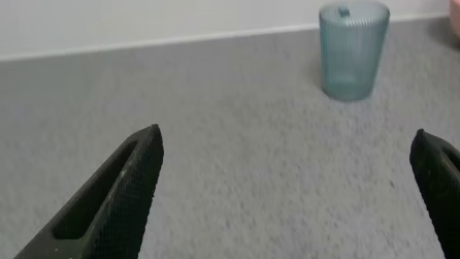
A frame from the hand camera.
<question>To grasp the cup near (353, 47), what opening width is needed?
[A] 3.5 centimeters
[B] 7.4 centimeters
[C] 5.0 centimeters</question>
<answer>B</answer>
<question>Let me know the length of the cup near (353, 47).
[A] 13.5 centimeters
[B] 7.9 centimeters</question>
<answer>A</answer>
